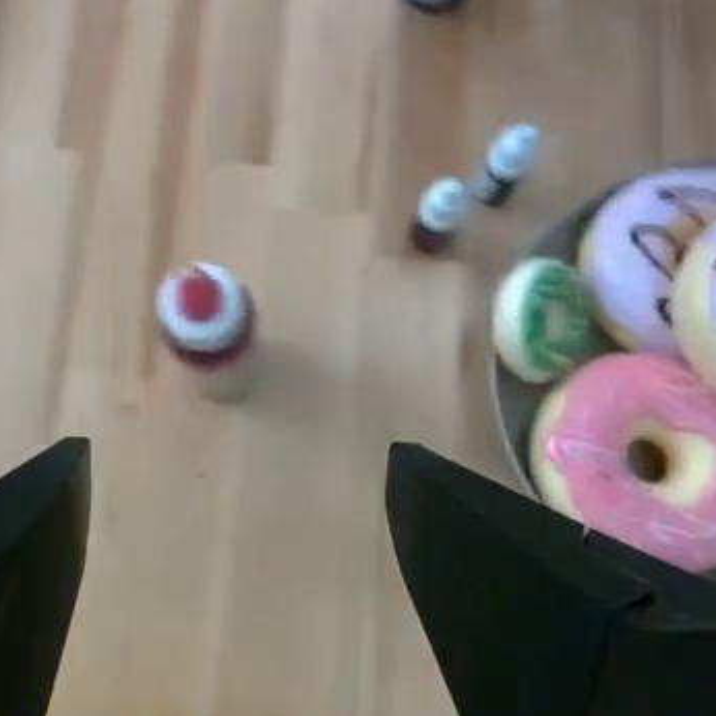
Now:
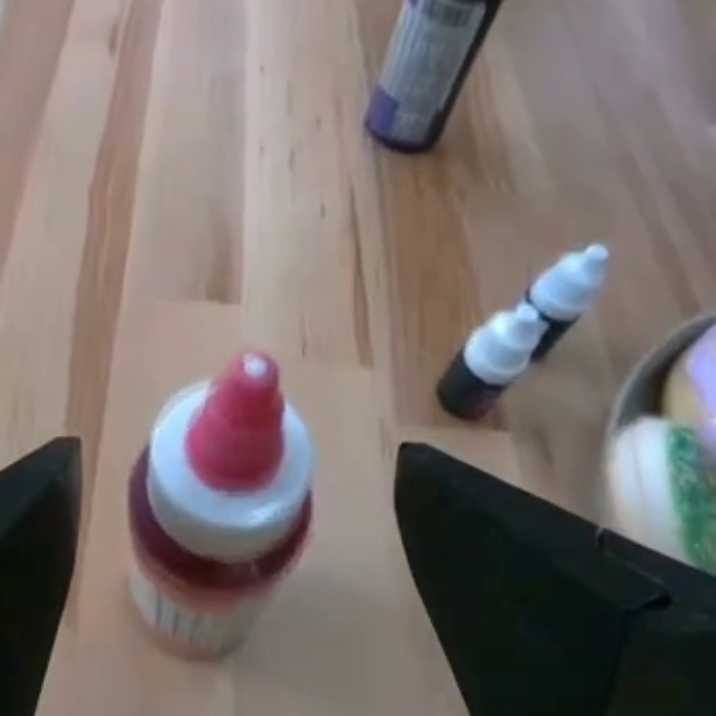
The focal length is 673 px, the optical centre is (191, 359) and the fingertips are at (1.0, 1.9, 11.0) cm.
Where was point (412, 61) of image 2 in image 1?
out of view
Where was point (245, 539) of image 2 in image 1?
[213, 343]
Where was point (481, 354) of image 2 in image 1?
[426, 213]
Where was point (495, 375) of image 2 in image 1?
[439, 227]
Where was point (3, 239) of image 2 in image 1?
[102, 121]
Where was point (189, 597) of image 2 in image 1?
[195, 369]
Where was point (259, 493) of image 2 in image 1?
[216, 325]
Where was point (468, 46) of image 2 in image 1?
out of view
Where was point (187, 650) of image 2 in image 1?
[209, 396]
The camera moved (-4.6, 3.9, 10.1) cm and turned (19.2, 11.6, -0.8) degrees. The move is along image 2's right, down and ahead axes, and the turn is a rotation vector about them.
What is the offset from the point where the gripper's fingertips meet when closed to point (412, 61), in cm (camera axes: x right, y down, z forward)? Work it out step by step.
In image 1: out of view, so can't triangulate
Estimated depth ≈ 26.0 cm
Right of the camera ≈ 8.6 cm
Down from the camera ≈ -11.7 cm
Offset = (right, down, depth) − fingertips = (8.6, -11.7, 26.0) − (1.0, 1.9, 11.0) = (7.6, -13.6, 15.0) cm
Is that point where the fingertips would close? no
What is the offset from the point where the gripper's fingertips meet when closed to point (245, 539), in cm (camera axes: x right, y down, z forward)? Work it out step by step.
In image 1: (213, 343)
Lens distortion: small
Without the rotation = (213, 343) rotated by (-19.2, -11.6, 0.8) degrees = (70, 577)
Shift in x = 70 − 245 = -175 px
Pixels from centre = 70 − 191 = -121 px
Depth = (focal length × move right − pixels from centre × move ahead) ÷ shift = (673 × (-4.6) − (-121) × 10.1) ÷ (-175) = (-3095.8 − (-1222.1)) ÷ (-175) = -1873.7 ÷ (-175) = 10.7 cm
Right of the camera = (x − centre x) × depth ÷ focal length = (245 − 191) × 10.7 ÷ 673 = 0.9 cm
Down from the camera = (y − centre y) × depth ÷ focal length = (539 − 359) × 10.7 ÷ 673 = 2.9 cm
Offset = (right, down, depth) − fingertips = (0.9, 2.9, 10.7) − (1.0, 1.9, 11.0) = (-0.1, 1.0, -0.3) cm
Is that point where the fingertips would close? yes
